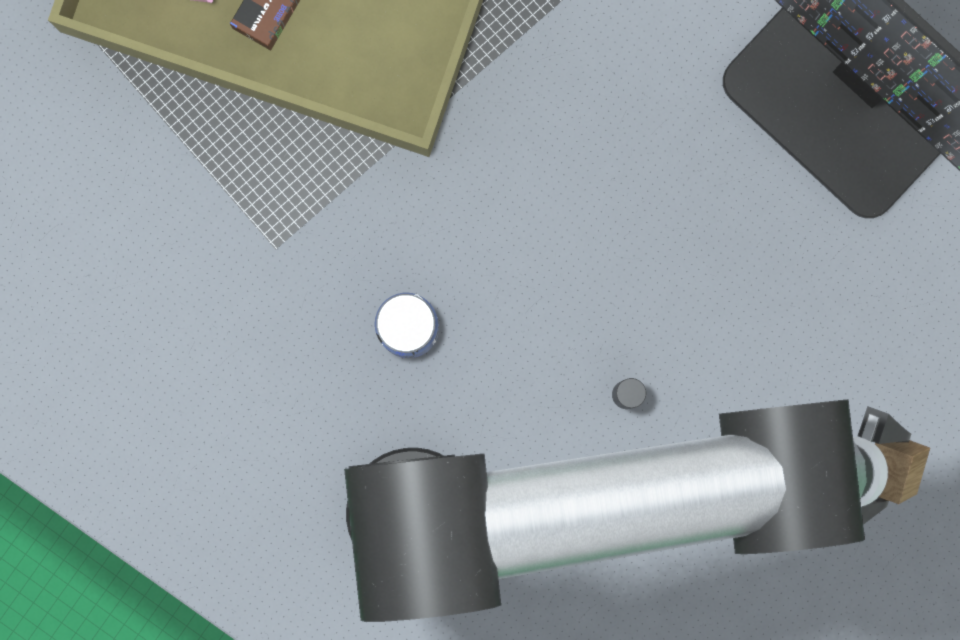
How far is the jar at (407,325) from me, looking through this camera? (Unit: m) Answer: Around 2.56m.
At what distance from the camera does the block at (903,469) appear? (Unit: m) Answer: I'd say 2.26m.
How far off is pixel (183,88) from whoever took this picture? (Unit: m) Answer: 2.67m from the camera.
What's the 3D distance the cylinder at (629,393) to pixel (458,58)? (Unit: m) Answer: Around 0.37m, point to point.
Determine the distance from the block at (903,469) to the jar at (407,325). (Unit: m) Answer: 0.54m or so.
